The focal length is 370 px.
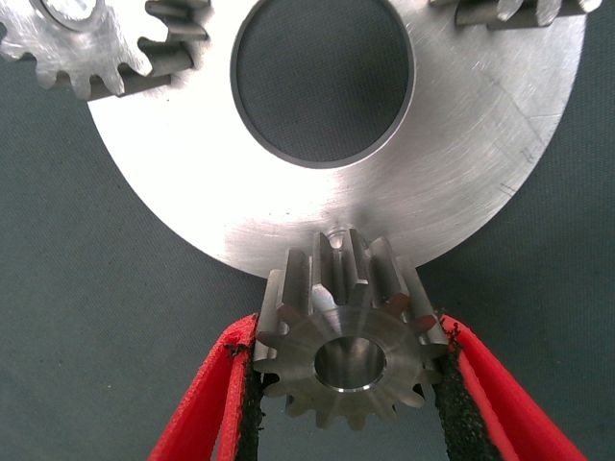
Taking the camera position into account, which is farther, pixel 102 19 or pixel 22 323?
pixel 22 323

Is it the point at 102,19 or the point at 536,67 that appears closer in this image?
the point at 102,19

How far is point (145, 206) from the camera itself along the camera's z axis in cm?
12.6

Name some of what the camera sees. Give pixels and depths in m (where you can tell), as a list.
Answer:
- short peg [335, 237]
- round silver plate [481, 163]: 0.108 m
- smaller gear [351, 351]: 0.083 m

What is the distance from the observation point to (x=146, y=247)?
134 mm

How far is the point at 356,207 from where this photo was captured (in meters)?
0.116

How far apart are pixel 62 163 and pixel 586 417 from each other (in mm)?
240

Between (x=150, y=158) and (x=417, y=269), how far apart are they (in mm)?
97

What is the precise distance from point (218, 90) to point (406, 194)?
0.063 meters

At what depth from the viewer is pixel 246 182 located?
0.372ft

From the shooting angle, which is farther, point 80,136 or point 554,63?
point 80,136

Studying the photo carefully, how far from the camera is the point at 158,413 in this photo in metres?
0.171

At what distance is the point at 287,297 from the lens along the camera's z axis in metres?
0.077

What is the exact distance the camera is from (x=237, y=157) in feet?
0.361

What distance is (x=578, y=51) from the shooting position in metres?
0.094

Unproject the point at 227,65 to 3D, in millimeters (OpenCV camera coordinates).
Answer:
(-23, -43, 100)

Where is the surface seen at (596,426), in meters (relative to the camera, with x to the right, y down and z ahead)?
(0.132, 0.094, 0.170)

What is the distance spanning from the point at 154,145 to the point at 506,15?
0.094m
